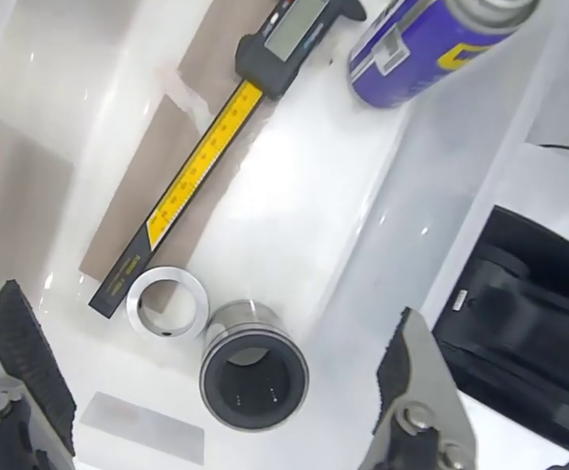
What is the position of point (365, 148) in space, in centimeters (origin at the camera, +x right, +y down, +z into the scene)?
(4.8, -5.1, 24.7)

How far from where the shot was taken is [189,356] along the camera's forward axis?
229mm

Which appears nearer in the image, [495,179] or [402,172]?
[495,179]

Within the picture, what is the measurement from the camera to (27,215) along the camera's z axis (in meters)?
0.181

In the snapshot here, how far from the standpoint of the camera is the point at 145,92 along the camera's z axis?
8.91 inches

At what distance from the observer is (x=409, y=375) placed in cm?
9.9

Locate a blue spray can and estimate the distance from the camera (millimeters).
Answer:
(442,20), 158 millimeters

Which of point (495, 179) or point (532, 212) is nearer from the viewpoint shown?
point (495, 179)

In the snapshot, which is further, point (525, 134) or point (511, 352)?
point (511, 352)

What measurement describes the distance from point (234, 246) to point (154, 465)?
0.132 m

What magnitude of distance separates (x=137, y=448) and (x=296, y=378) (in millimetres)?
79

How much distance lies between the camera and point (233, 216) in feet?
0.767

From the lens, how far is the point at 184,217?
0.229 m

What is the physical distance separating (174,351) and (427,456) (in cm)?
18.2

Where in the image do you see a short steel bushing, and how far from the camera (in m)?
(254,374), 0.188 m

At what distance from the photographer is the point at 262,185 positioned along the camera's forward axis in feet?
0.776

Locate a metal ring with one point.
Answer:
(168,303)

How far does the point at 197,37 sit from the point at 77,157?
0.099 metres

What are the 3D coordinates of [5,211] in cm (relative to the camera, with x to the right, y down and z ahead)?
(-12.9, -1.3, 16.0)

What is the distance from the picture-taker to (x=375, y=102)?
23.4 cm

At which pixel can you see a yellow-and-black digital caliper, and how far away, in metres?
(221, 138), 0.224 metres
